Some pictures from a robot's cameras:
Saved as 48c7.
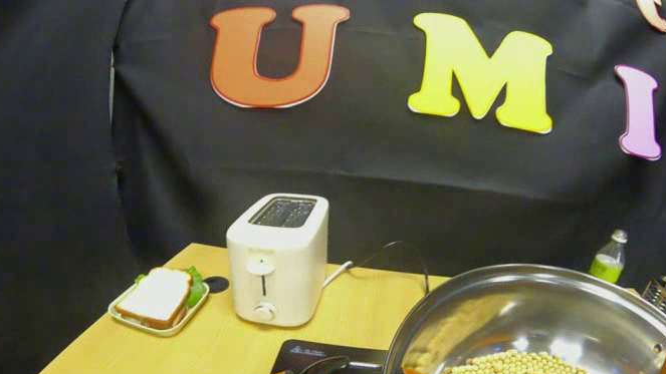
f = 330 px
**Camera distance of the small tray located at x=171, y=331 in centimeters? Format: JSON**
{"estimate_cm": 35.5}

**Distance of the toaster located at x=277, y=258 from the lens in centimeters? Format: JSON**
{"estimate_cm": 38.7}

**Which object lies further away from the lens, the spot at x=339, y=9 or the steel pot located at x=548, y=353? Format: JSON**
{"estimate": "spot at x=339, y=9"}

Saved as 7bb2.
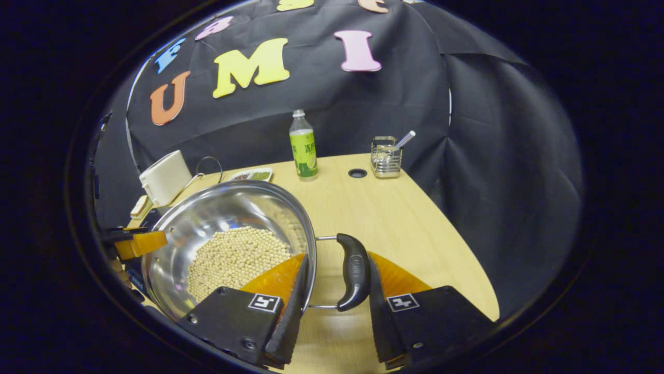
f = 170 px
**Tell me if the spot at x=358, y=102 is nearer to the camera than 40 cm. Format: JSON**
{"estimate": false}

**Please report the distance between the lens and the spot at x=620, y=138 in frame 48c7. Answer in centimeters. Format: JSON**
{"estimate_cm": 55.2}

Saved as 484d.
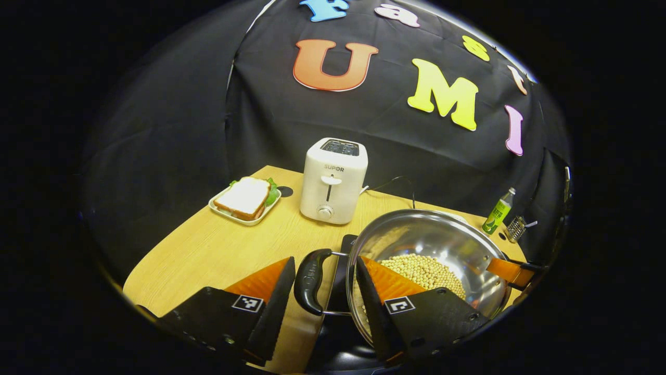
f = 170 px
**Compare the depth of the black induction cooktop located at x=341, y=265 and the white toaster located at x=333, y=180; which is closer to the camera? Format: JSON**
{"estimate": "black induction cooktop"}

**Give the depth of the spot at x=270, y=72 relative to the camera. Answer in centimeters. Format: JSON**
{"estimate_cm": 41.8}

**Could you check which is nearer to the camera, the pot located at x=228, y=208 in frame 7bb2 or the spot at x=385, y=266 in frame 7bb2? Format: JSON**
{"estimate": "spot at x=385, y=266 in frame 7bb2"}

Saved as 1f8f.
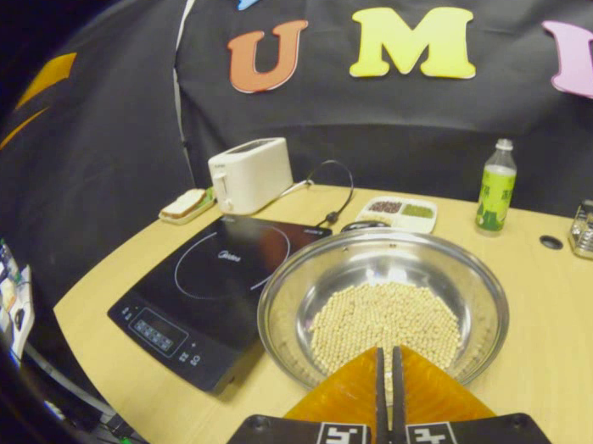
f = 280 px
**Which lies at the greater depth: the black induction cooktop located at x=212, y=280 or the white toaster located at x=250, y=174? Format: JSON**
{"estimate": "white toaster"}

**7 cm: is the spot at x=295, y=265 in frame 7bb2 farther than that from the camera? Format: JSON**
{"estimate": true}

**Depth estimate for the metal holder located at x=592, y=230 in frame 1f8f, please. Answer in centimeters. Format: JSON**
{"estimate_cm": 27.5}

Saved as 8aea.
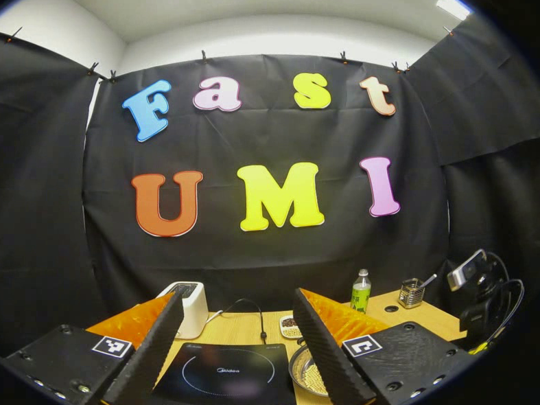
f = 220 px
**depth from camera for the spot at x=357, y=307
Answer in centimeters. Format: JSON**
{"estimate_cm": 57.6}

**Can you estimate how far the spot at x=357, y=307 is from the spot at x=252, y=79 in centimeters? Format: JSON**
{"estimate_cm": 113.4}

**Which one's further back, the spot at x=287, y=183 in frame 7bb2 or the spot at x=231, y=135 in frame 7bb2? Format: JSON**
{"estimate": "spot at x=231, y=135 in frame 7bb2"}

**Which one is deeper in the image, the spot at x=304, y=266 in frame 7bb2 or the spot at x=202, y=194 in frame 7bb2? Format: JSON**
{"estimate": "spot at x=202, y=194 in frame 7bb2"}

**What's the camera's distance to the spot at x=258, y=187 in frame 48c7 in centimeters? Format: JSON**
{"estimate_cm": 70.1}

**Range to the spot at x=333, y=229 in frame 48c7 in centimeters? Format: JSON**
{"estimate_cm": 71.7}

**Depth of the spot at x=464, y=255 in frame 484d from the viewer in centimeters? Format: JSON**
{"estimate_cm": 19.1}

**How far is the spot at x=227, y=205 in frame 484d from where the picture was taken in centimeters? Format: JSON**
{"estimate_cm": 26.7}

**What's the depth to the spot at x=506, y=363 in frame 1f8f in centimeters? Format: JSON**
{"estimate_cm": 20.4}

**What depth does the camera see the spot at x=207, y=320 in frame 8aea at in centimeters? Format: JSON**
{"estimate_cm": 64.2}

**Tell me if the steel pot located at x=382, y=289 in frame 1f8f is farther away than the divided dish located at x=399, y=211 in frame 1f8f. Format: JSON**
{"estimate": false}

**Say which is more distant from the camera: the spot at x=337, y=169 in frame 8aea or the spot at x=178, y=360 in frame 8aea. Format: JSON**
{"estimate": "spot at x=337, y=169 in frame 8aea"}

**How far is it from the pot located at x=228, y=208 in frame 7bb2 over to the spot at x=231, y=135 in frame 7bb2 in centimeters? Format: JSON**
{"estimate_cm": 56.9}

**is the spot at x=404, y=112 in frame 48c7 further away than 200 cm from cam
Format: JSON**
{"estimate": false}

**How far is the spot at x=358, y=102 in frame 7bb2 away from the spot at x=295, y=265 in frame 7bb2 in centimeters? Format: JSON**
{"estimate_cm": 70.5}

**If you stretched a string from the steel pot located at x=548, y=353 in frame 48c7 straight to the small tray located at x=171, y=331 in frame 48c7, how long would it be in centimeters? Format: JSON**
{"estimate_cm": 44.6}

